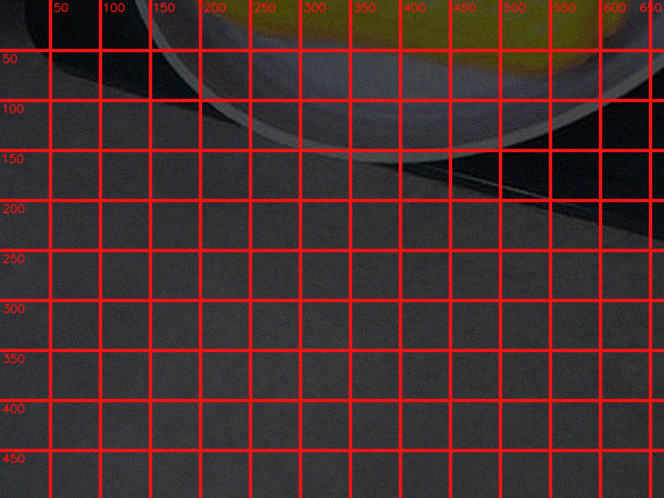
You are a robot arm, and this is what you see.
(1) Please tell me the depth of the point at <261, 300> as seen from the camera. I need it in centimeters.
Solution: 31.2 cm
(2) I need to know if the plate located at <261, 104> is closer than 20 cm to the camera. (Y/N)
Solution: N
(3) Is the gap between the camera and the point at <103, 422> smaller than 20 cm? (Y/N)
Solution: N
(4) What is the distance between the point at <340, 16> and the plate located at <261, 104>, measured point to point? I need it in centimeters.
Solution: 3.6 cm
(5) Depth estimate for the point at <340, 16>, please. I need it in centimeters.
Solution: 29.1 cm
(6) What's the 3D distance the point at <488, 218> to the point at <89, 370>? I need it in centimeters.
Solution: 13.5 cm
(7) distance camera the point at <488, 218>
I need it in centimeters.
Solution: 30.1 cm
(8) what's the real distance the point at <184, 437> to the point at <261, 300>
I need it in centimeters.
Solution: 4.9 cm
